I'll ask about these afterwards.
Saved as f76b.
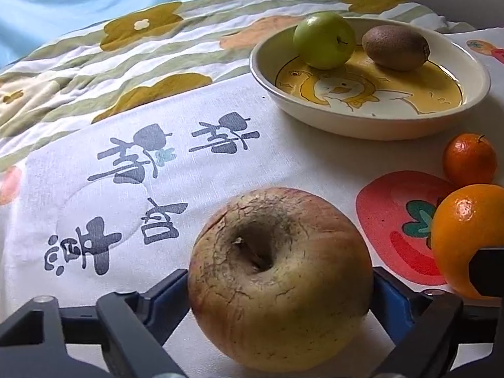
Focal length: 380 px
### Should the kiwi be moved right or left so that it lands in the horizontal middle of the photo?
left

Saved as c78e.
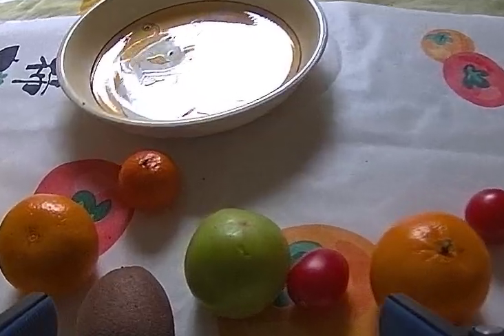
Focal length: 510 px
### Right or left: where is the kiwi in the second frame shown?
left

